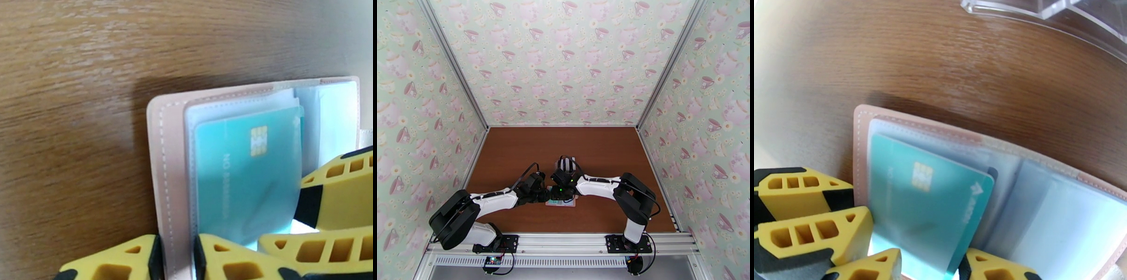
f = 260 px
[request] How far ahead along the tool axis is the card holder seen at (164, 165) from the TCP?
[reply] around 0.3 in
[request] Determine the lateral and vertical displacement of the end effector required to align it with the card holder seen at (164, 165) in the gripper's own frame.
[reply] left: 0.3 in / up: 1.2 in
